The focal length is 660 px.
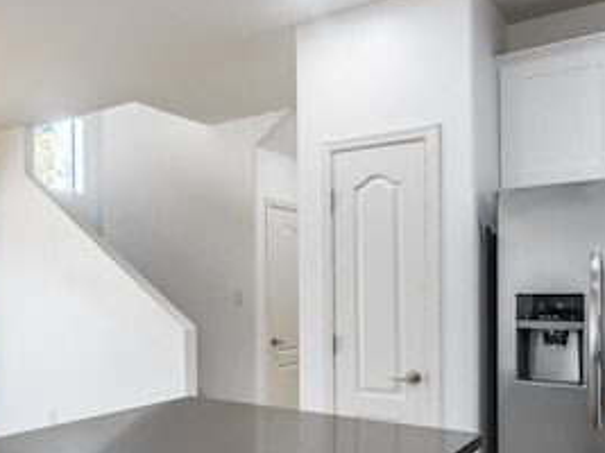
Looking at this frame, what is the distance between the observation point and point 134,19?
334 cm

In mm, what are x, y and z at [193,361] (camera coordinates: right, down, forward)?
(-726, 891, 4244)

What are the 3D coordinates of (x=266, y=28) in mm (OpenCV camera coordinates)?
(-223, -1025, 3598)

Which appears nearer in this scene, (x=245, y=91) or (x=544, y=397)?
(x=544, y=397)

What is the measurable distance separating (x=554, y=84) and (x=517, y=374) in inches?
52.2

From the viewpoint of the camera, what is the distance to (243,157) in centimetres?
560

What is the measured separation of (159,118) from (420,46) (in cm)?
343

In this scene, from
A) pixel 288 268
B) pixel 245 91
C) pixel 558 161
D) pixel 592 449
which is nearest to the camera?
pixel 592 449

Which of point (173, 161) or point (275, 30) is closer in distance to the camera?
point (275, 30)

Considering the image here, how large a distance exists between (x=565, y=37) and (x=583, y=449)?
2.06m

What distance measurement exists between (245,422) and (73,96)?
3217 millimetres

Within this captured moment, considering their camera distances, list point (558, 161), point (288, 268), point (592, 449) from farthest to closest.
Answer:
point (288, 268) → point (558, 161) → point (592, 449)

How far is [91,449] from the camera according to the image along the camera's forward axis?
5.38 feet

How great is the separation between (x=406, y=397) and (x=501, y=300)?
60cm

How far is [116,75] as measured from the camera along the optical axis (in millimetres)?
4168

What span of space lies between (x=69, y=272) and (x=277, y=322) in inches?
72.0

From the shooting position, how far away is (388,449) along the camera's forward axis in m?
1.78

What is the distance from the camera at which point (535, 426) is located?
296 centimetres

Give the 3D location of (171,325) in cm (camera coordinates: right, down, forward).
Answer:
(-89, 66, 429)

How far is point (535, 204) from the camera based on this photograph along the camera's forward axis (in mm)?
3038

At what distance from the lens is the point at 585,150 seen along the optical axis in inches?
130

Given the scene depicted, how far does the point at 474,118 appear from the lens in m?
3.19

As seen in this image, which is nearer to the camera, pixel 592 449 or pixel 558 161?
pixel 592 449
